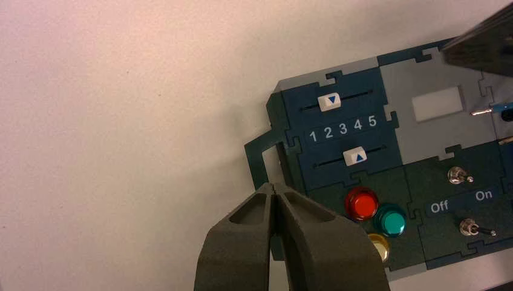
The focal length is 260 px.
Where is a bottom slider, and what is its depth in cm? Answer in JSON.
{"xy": [355, 156], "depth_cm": 23.9}
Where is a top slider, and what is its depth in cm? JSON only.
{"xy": [330, 100], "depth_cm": 24.2}
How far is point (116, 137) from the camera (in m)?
0.332
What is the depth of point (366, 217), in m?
0.248
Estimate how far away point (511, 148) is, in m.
0.260
